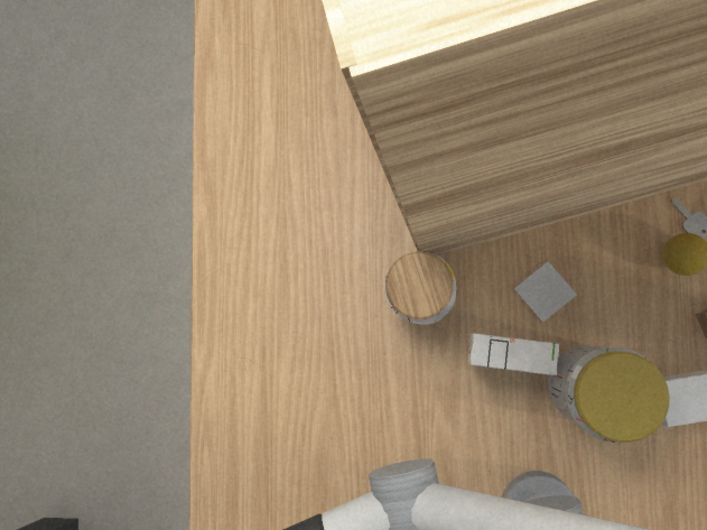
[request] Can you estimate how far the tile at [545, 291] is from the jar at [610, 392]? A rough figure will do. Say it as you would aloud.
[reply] seventeen centimetres
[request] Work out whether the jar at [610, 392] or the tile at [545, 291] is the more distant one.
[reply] the tile
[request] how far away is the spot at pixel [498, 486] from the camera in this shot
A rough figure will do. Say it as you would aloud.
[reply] sixty-five centimetres
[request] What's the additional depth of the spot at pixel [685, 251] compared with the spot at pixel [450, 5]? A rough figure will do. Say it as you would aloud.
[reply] forty centimetres
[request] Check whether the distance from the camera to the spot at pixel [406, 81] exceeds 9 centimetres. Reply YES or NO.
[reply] YES
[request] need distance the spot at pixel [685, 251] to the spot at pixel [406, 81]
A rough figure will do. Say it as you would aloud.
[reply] forty-nine centimetres
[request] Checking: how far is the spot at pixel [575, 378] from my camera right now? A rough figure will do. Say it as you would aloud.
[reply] fifty-three centimetres
